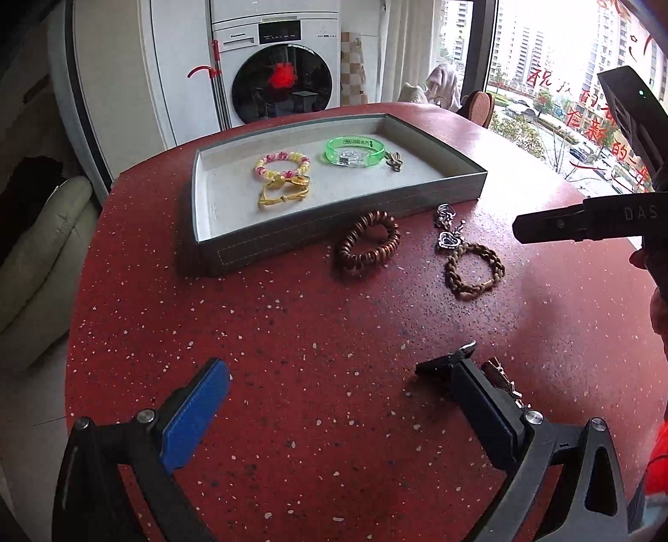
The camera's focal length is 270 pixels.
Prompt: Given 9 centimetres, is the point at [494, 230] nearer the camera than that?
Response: No

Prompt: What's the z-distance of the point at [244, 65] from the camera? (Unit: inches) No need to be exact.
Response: Somewhere near 32 inches.

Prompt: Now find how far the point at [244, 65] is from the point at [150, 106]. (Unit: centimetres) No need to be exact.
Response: About 43 centimetres.

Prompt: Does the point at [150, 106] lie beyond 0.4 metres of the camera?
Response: Yes

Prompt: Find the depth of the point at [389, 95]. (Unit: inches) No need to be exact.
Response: Approximately 42 inches.

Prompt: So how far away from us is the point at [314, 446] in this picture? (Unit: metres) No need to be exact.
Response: That's 0.09 metres.

